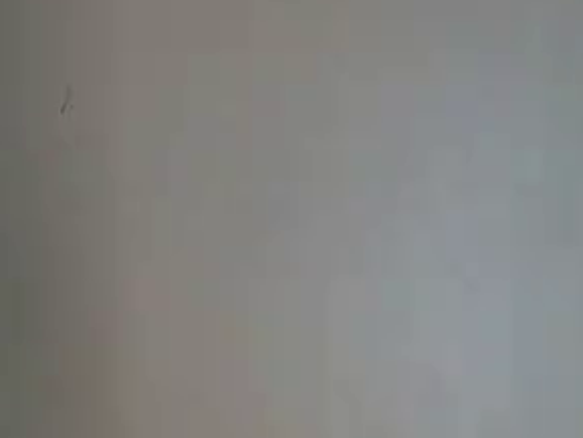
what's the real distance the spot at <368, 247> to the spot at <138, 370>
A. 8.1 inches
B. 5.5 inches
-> A. 8.1 inches
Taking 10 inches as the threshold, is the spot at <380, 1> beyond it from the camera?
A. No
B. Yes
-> B. Yes
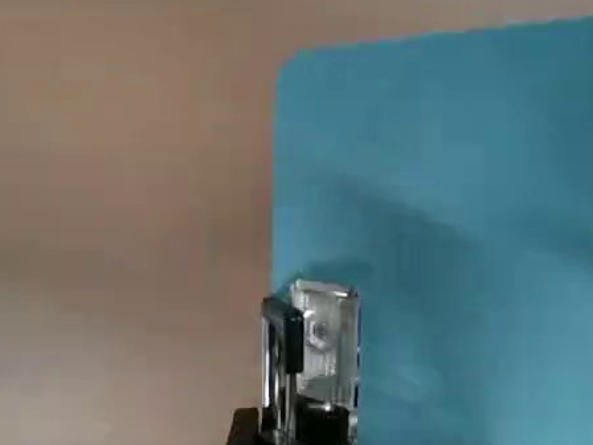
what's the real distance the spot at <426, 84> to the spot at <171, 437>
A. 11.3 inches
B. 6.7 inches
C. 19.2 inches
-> A. 11.3 inches
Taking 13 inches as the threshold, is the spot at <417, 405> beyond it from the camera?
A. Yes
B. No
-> B. No
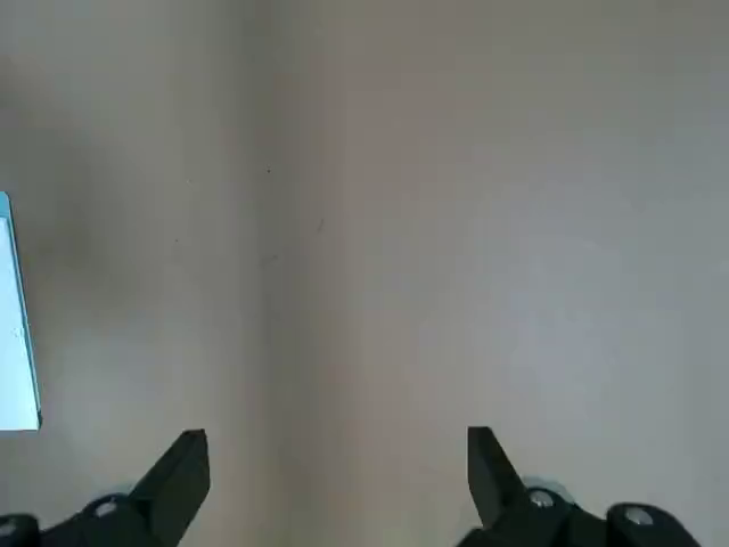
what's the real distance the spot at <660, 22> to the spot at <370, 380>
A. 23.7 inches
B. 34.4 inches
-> A. 23.7 inches
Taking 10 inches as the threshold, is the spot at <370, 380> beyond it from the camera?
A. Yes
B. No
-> A. Yes
